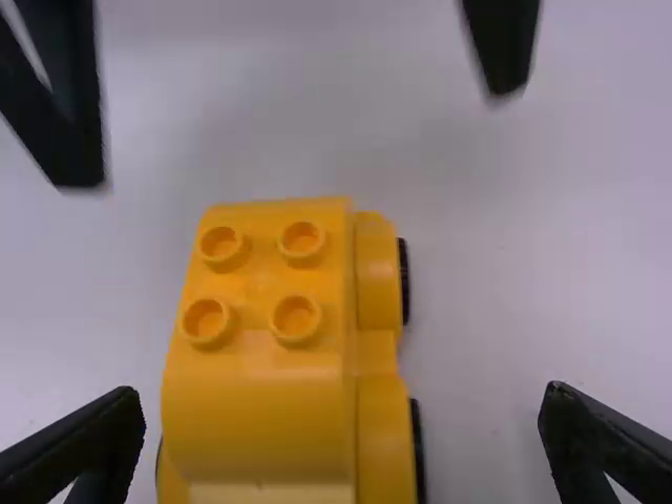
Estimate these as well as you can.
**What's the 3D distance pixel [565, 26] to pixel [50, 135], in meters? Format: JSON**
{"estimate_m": 0.229}

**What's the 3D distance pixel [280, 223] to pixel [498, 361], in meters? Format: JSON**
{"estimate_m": 0.079}

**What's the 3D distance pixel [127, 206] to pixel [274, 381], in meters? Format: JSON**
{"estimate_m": 0.138}

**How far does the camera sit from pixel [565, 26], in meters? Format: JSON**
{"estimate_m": 0.204}

